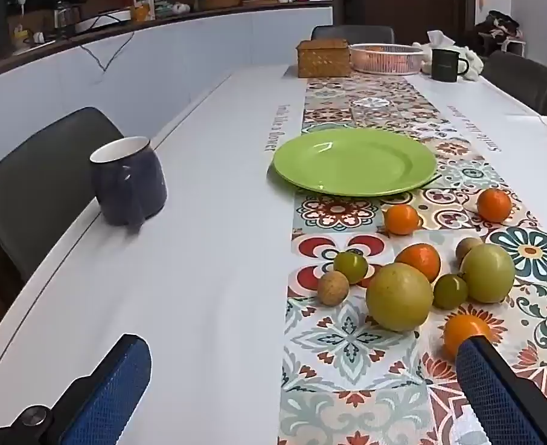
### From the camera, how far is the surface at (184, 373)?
That's 24.8 centimetres.

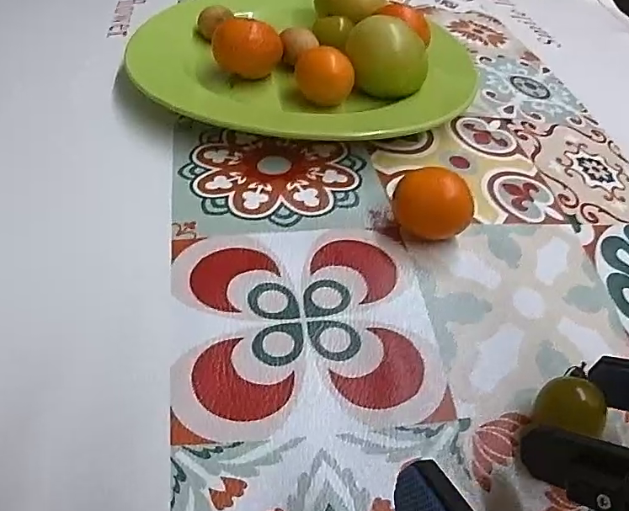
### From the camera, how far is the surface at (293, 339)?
That's 18.4 centimetres.

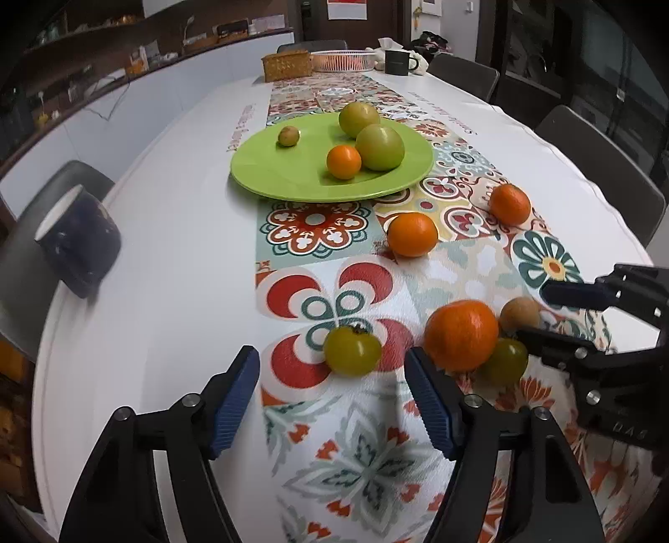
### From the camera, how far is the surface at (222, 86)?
That's 73.9 centimetres.

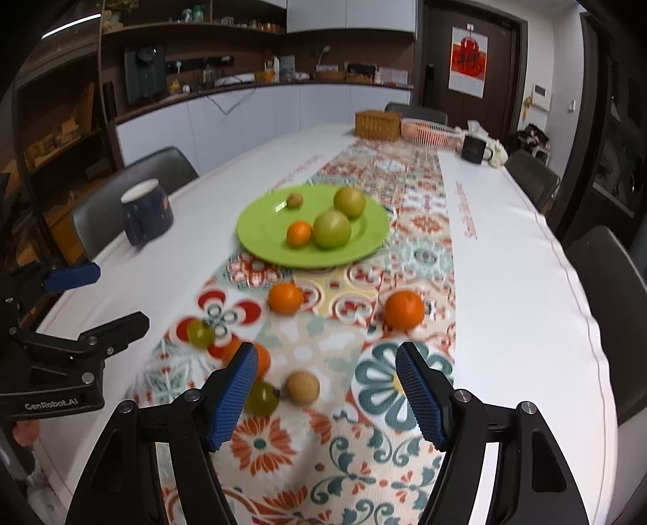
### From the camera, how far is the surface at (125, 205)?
That's 28.8 centimetres.

